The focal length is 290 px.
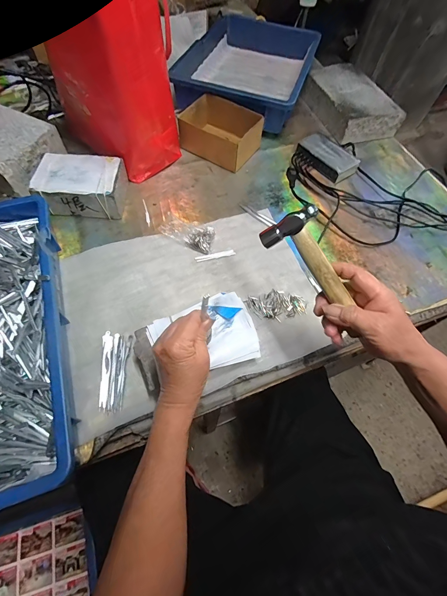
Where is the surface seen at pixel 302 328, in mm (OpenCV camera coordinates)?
(124, 48, 458)

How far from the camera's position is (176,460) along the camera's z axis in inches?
11.60

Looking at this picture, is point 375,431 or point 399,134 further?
point 399,134

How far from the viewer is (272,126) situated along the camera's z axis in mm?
665

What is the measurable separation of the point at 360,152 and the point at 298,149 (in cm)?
16.2

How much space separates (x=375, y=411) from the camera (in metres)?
0.91

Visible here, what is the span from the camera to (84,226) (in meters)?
0.54

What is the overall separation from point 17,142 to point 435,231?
2.593ft

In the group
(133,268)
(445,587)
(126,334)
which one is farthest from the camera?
(133,268)

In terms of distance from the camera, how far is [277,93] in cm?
75.2

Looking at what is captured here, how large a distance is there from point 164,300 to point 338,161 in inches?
18.43

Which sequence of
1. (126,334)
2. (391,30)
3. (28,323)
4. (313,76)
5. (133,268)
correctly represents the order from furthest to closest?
(391,30) > (313,76) > (133,268) > (126,334) > (28,323)

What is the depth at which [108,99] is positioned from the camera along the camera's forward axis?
1.517ft

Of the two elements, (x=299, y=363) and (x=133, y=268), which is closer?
(x=299, y=363)

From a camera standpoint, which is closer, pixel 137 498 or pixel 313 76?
pixel 137 498

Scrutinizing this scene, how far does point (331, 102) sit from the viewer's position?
26.64 inches

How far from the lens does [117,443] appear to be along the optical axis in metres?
0.39

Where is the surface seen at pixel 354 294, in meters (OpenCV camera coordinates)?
(0.142, -0.004, 0.318)

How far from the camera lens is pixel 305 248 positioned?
12.00 inches

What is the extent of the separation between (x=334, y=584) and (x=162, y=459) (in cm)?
16.9

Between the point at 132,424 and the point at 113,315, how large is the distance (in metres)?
0.17

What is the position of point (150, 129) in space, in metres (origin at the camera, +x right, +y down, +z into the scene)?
(-0.134, -0.308, 0.536)

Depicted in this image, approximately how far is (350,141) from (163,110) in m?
0.44
